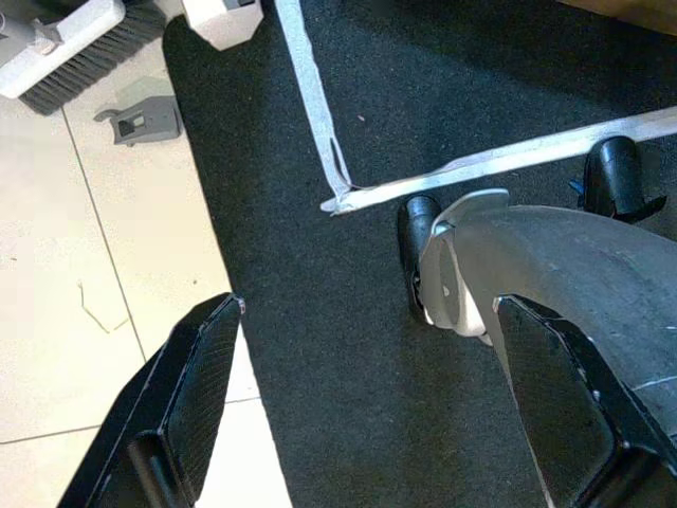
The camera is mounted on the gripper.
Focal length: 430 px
Operator: What's the as-the-crow-flies distance from the point at (563, 464) to the point at (227, 124)?
[1] 612.9 centimetres
[2] 288.0 centimetres
[3] 135.4 centimetres
[4] 63.6 centimetres
Robot: 4
Operator: What's the as-the-crow-flies distance from the point at (41, 90) to the point at (187, 38)?
[1] 37.5 centimetres
[2] 65.7 centimetres
[3] 21.4 centimetres
Robot: 3
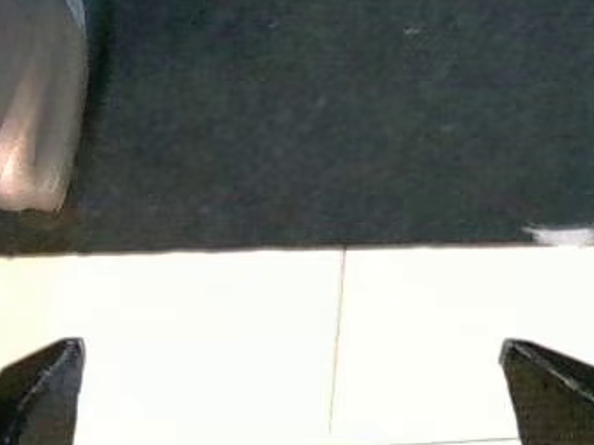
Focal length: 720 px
Operator: What's the as-the-crow-flies distance from the point at (59, 294) to the point at (554, 83)?
[1] 87.3 centimetres
[2] 47.8 centimetres
[3] 26.1 centimetres
Robot: 2
Operator: What's the as-the-crow-flies distance from the point at (338, 405) to the point at (30, 265)?
[1] 34.5 centimetres
[2] 50.3 centimetres
Robot: 1
